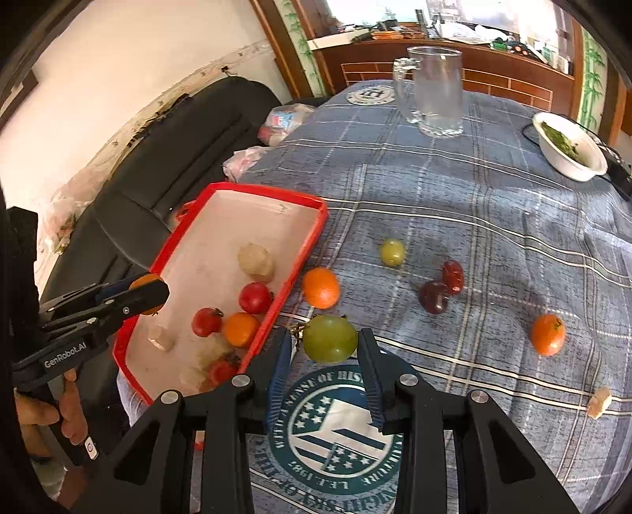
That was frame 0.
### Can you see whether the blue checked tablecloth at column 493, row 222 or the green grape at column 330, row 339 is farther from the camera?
The blue checked tablecloth.

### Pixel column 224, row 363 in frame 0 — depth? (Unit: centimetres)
19.9 centimeters.

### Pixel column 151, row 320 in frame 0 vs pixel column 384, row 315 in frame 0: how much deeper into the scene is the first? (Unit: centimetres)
6.2 centimeters.

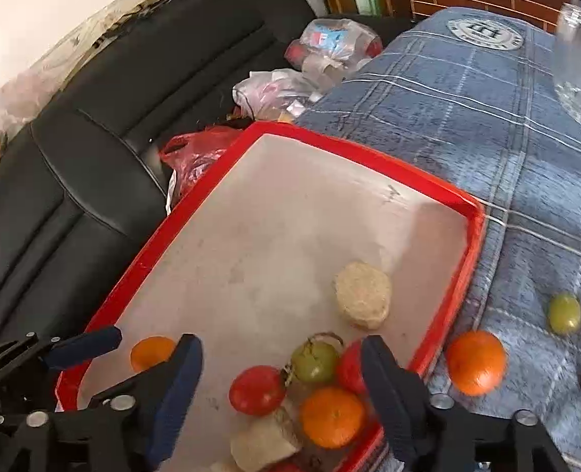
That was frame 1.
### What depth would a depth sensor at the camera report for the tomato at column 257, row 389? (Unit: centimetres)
15.7 centimeters.

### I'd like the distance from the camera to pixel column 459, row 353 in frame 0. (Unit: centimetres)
17.1 centimeters.

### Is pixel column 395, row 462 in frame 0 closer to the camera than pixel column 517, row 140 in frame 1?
Yes.

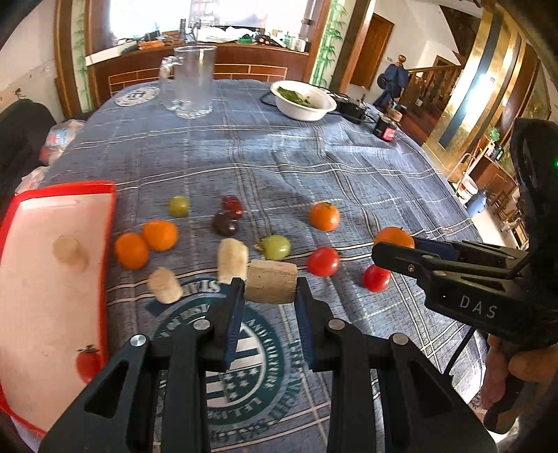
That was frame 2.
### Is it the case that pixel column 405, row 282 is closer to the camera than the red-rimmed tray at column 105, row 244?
No.

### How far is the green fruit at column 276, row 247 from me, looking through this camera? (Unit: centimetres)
21.1 centimeters.

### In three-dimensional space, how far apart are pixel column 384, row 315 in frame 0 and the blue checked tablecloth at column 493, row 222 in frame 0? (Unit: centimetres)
16.5 centimeters.

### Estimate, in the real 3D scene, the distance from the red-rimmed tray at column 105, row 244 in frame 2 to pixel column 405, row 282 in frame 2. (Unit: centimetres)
34.7 centimeters.

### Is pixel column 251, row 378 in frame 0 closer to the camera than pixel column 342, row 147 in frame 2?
Yes.

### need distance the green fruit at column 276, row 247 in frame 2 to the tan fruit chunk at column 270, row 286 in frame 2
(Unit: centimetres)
10.2 centimeters.

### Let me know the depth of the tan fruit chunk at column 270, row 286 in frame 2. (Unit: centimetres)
10.9 centimeters.

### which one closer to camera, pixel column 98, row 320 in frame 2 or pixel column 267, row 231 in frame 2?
Pixel column 98, row 320 in frame 2.

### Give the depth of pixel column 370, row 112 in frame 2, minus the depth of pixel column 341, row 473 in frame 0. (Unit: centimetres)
37.4 centimeters.

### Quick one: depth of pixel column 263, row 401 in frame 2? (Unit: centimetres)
13.8 centimeters.

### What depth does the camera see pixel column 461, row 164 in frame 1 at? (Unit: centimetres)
21.8 centimeters.

